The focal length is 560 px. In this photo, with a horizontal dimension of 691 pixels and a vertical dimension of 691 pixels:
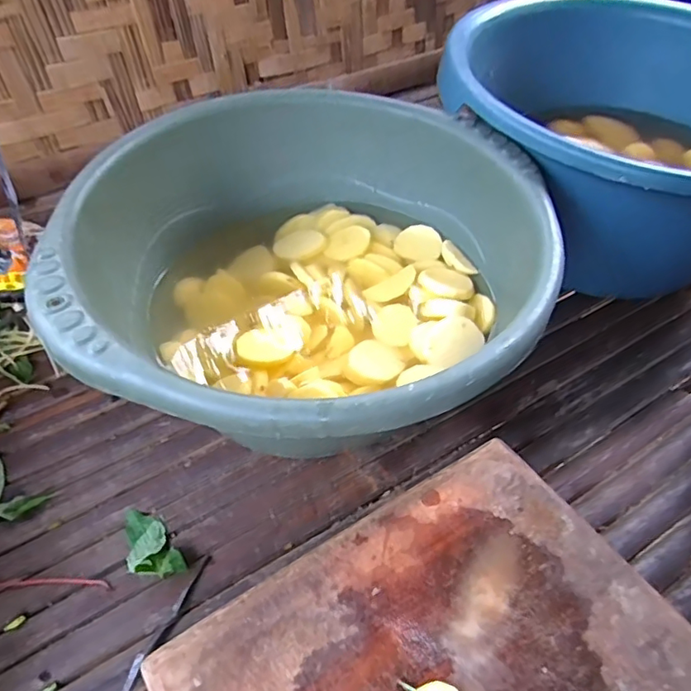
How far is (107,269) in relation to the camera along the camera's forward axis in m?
0.445

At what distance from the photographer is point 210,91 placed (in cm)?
72.0

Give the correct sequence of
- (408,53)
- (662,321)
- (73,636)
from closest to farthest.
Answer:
(73,636), (662,321), (408,53)

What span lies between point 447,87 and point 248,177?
19.8cm

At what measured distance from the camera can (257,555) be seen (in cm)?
40.4

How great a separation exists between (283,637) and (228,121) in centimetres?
41.5

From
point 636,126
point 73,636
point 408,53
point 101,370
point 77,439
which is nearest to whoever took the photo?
point 101,370

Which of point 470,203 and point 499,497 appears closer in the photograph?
point 499,497

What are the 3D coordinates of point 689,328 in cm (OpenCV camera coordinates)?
(35.3, -1.6, 55.1)

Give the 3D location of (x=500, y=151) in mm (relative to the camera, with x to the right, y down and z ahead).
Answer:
(130, -158, 473)

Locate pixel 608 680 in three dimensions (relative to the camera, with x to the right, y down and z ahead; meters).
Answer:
(0.160, 0.204, 0.313)

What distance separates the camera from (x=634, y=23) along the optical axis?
24.76 inches

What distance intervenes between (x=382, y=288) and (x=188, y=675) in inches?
13.13

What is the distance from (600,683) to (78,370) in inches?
14.29

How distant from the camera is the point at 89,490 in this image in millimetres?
444

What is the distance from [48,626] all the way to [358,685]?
0.213 m

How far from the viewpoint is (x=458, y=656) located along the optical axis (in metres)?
0.331

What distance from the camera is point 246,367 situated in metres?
0.449

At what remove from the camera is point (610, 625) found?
1.083 feet

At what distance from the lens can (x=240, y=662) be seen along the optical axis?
325 millimetres

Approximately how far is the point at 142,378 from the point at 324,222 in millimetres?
296

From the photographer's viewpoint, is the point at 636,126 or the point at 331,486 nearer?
the point at 331,486

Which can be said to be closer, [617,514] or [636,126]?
[617,514]
